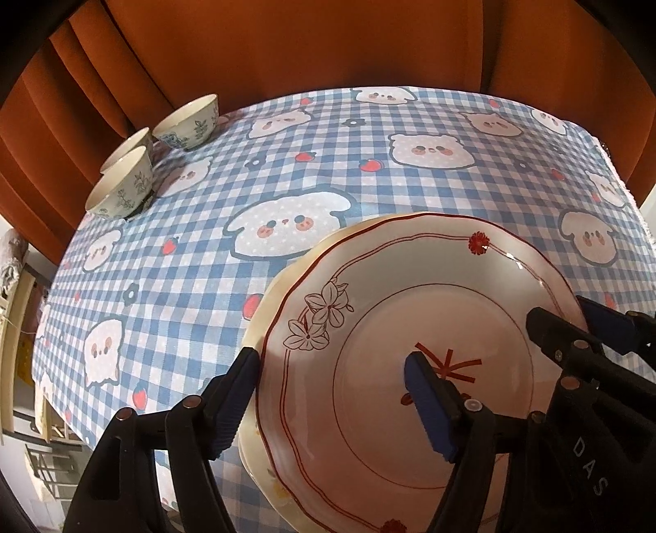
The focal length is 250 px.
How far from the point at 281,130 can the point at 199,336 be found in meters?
0.30

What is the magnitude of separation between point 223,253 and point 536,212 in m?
0.32

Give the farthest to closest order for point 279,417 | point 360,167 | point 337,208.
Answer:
point 360,167, point 337,208, point 279,417

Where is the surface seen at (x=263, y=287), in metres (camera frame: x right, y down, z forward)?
(-0.052, 0.001, 0.192)

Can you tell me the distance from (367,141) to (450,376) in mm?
266

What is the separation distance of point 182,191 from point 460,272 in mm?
337

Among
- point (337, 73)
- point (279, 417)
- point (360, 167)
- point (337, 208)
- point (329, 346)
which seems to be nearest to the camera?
point (279, 417)

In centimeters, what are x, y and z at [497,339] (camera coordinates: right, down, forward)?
(9.7, 3.1, 12.1)

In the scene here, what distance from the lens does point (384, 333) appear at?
132 millimetres

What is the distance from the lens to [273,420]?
0.10 m

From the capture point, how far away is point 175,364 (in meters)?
0.17

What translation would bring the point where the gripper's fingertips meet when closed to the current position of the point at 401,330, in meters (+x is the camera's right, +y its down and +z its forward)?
(0.039, -0.011, 0.002)

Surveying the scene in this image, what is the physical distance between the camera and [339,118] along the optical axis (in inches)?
11.98

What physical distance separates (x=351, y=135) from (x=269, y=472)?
33.8cm

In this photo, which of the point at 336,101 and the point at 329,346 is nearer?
the point at 329,346

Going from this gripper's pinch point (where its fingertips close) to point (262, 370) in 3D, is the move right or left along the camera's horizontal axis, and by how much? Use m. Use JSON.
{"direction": "left", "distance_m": 0.031}

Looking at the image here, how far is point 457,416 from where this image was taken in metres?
0.07

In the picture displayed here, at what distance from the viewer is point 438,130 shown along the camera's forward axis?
265 mm

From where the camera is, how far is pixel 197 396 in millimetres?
75

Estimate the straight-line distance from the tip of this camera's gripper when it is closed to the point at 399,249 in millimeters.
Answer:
66

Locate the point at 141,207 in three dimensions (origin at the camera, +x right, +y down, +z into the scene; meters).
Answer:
(-0.277, -0.116, 0.280)

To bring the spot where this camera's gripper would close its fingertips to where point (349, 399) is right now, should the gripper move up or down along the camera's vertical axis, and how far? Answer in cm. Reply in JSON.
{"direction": "down", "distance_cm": 2.2}

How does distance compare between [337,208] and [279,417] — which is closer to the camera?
[279,417]

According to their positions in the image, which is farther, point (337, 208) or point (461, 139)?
point (461, 139)

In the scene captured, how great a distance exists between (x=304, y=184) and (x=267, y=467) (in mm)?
238

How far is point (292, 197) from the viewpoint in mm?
234

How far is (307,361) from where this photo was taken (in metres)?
0.12
